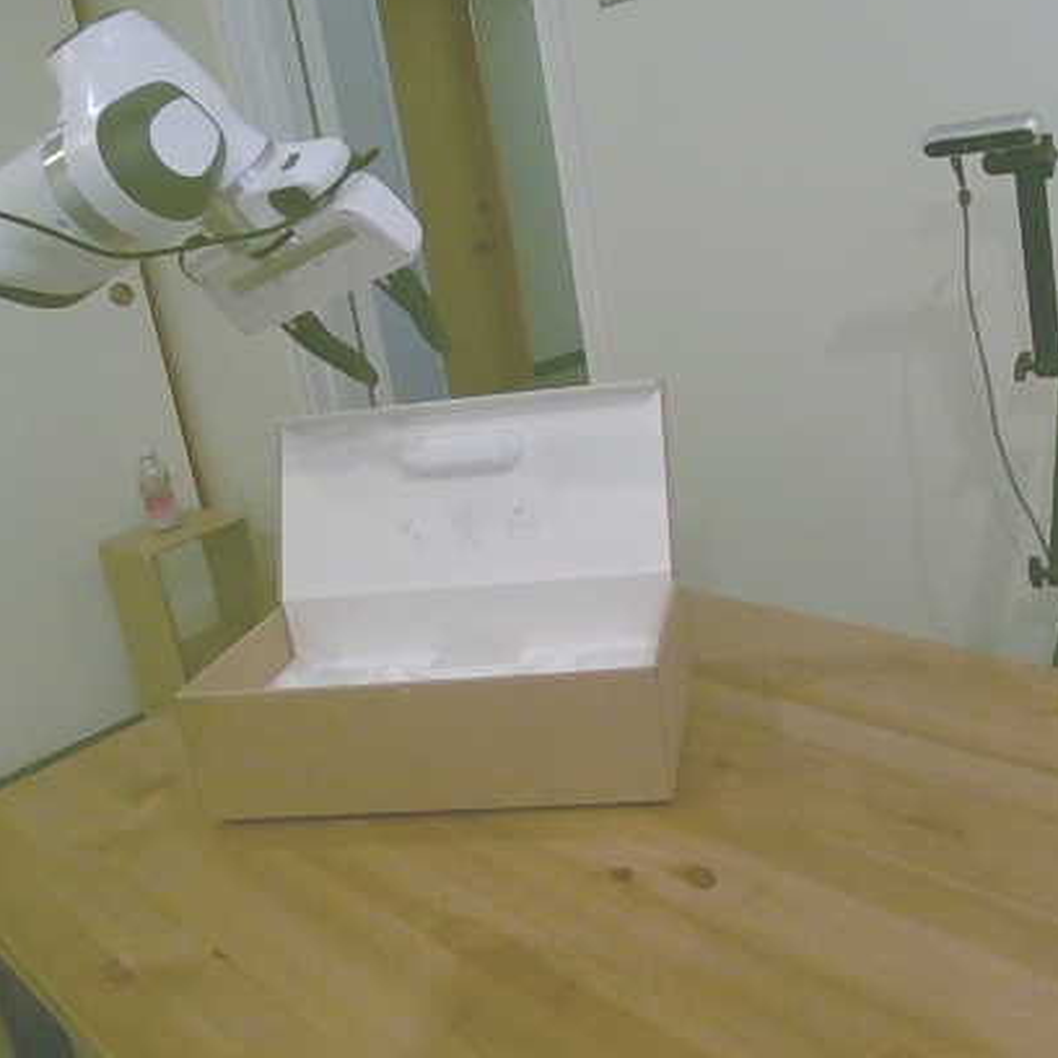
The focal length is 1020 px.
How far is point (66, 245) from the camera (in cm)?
67.4
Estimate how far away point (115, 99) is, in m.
0.655
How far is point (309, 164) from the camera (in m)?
0.761
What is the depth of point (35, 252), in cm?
67.9
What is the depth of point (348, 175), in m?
0.785
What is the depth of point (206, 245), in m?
0.839
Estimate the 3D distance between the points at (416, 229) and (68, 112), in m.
0.245
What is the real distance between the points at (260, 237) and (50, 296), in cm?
14.8
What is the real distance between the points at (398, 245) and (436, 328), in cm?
10.3
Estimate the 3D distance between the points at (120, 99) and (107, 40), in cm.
6.2
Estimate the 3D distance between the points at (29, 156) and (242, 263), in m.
0.182
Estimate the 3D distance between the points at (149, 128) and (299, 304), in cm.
21.8
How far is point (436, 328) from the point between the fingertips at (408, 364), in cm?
5.6
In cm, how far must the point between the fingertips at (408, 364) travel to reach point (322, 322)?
8.1
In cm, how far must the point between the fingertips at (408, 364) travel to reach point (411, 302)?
8.4
